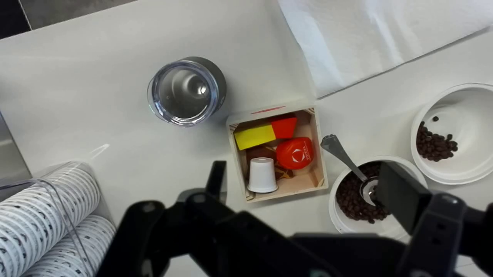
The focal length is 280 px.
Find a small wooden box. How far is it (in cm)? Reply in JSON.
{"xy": [309, 181], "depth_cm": 44.7}
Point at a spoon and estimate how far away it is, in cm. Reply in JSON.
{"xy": [331, 144], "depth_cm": 37.7}
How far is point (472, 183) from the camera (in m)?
0.482
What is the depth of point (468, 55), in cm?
43.0
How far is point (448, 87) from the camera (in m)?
0.443
